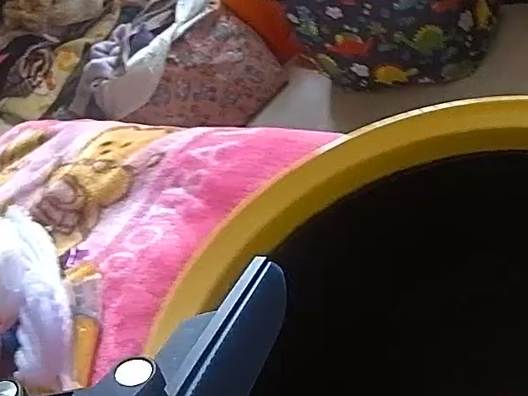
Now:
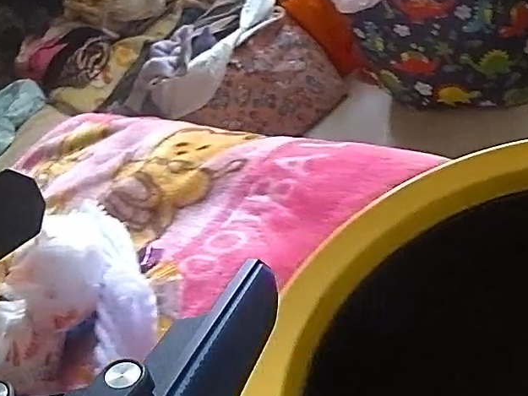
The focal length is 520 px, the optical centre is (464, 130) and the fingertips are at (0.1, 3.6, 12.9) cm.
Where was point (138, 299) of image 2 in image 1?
[47, 300]
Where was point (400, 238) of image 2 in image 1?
[299, 217]
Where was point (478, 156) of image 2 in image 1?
[383, 127]
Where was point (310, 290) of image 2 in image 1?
[203, 278]
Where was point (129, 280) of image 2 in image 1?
[38, 282]
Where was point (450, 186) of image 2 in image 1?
[351, 159]
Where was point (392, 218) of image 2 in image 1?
[288, 197]
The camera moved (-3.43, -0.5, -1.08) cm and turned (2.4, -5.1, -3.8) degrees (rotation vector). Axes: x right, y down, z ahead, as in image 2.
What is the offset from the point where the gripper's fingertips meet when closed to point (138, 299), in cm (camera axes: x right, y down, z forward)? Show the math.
Same point in image 1: (47, 300)
Lens distortion: too large to triangulate
Depth ≈ 20.9 cm
Right of the camera ≈ -16.0 cm
Down from the camera ≈ 8.3 cm
From the fingertips = (right, down, depth) - fingertips = (-16.0, 8.3, 20.9) - (0.1, 3.6, 12.9) = (-16.1, 4.7, 8.0) cm
Between the fingers? no
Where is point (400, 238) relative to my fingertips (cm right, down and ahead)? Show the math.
Same point in image 1: (299, 217)
Lens distortion: too large to triangulate
Depth ≈ 27.0 cm
Right of the camera = (x - centre x) · depth / focal length = (400 - 464) · 27.0 / 520 = -3.3 cm
Down from the camera = (y - centre y) · depth / focal length = (238 - 130) · 27.0 / 520 = 5.6 cm
From the fingertips = (right, down, depth) - fingertips = (-3.3, 5.6, 27.0) - (0.1, 3.6, 12.9) = (-3.4, 2.0, 14.1) cm
Between the fingers? no
